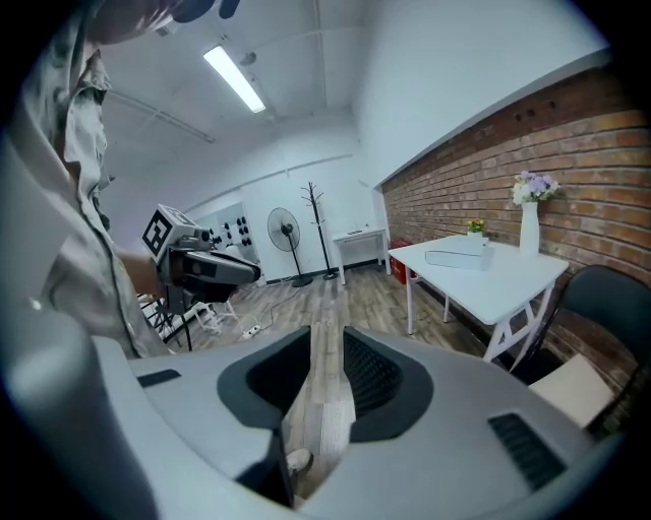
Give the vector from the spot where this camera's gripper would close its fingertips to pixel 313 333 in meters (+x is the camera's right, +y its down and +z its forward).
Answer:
(-0.135, 0.790, 1.413)

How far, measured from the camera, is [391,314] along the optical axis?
150.1 centimetres

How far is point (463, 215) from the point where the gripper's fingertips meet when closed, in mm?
1312

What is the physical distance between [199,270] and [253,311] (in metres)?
2.473

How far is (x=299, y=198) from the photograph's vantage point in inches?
112.16

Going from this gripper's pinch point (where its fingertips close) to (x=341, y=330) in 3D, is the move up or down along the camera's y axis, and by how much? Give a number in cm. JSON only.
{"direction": "down", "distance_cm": 73.2}

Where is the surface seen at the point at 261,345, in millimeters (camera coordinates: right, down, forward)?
(-33, 46, 67)

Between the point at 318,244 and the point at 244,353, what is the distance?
295.8cm

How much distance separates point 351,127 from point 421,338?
3504 millimetres

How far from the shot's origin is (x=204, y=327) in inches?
75.04

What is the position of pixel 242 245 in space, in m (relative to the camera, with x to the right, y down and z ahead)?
(-1.856, -0.189, 3.140)

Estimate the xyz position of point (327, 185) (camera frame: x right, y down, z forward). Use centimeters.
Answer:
(-0.5, -129.5, 277.2)

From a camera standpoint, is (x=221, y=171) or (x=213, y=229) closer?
(x=221, y=171)

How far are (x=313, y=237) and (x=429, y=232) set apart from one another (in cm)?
205.0

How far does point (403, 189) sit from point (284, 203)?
2126 millimetres

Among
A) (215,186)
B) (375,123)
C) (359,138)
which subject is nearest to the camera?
(375,123)

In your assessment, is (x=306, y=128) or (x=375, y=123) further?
(x=306, y=128)

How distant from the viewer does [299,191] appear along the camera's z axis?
9.249 ft

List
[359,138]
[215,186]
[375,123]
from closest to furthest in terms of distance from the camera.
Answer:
[375,123]
[359,138]
[215,186]

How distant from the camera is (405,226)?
200.4 centimetres

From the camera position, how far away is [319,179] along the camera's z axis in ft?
9.034

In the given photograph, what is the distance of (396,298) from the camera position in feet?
5.759

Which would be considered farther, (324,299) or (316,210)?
(316,210)

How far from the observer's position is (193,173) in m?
2.795

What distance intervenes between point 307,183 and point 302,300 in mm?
2116

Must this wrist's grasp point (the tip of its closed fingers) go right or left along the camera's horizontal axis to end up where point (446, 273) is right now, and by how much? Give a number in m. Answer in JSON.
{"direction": "right", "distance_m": 0.477}

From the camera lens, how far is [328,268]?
2955 mm
